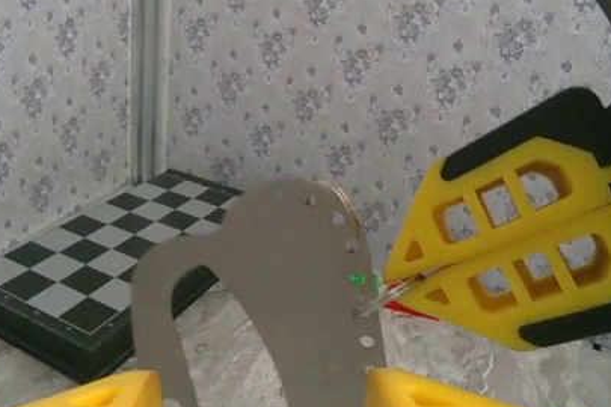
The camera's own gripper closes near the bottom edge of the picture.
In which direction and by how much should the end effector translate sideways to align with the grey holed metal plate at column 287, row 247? 0.3 inches right.
